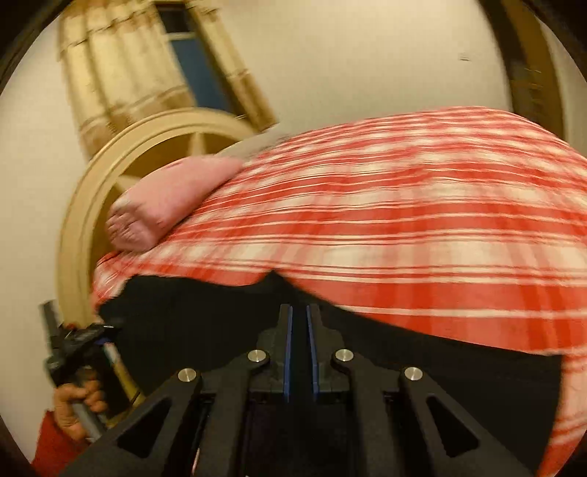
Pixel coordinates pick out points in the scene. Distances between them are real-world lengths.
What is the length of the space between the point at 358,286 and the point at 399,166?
1.191 ft

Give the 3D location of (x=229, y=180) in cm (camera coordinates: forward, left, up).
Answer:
(92.4, 28.7, 31.5)

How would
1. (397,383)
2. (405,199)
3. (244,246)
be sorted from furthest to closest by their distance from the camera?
(244,246) > (405,199) > (397,383)

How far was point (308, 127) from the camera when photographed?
1.736 meters

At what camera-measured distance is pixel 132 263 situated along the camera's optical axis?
2.067 ft

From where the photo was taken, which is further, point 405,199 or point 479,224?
point 405,199

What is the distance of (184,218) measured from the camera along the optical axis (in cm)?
73.4

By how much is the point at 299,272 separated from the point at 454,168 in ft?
1.236

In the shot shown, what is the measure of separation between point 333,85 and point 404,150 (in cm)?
144.1

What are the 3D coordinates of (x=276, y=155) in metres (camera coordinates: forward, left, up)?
(1.008, 0.090, 0.465)

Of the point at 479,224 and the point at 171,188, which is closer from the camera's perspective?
the point at 479,224

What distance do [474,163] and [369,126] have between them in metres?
0.747

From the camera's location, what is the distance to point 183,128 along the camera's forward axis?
1.138m

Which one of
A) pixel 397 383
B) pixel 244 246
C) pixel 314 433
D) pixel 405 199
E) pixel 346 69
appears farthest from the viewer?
pixel 346 69

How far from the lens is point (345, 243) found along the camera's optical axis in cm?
31.9

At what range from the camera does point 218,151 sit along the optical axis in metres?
1.404

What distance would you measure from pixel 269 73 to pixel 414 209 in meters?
1.895

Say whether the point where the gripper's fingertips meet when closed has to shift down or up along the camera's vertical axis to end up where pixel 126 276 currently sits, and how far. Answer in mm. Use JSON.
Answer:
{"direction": "down", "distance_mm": 39}

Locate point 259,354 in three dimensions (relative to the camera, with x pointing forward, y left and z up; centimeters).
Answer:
(7.8, 1.3, -3.8)

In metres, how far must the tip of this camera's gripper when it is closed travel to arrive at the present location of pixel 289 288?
0.142

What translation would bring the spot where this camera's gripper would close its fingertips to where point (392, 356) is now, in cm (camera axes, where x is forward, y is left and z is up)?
(2.8, -7.7, -4.7)

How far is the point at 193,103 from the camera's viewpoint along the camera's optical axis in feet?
4.027

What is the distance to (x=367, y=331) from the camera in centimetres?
18.6

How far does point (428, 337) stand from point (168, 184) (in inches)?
32.06

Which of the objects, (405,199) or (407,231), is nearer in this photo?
(407,231)

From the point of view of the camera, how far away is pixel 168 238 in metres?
0.642

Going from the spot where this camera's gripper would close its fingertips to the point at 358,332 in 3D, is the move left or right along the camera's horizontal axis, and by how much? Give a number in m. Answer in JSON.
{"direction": "right", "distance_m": 0.056}
